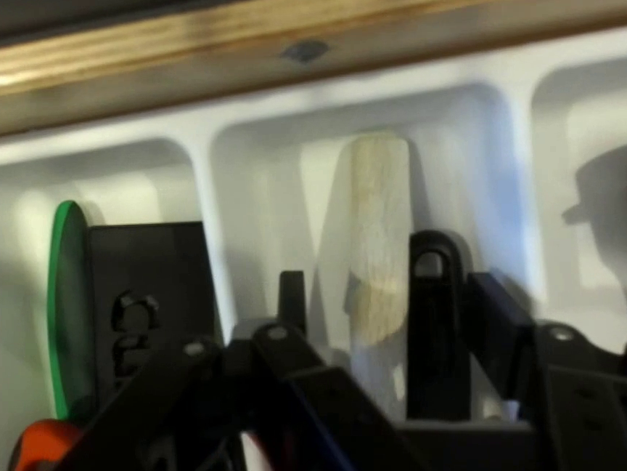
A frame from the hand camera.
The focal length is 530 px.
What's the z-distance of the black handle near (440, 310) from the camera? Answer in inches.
It's about 7.2 in away.

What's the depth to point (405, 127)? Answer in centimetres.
Around 19.1 cm.

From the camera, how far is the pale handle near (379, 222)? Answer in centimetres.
About 17.8 cm.

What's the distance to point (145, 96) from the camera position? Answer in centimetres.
Roughly 14.5 cm.

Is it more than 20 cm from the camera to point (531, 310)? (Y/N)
N

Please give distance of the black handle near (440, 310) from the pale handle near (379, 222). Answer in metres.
I get 0.036 m.

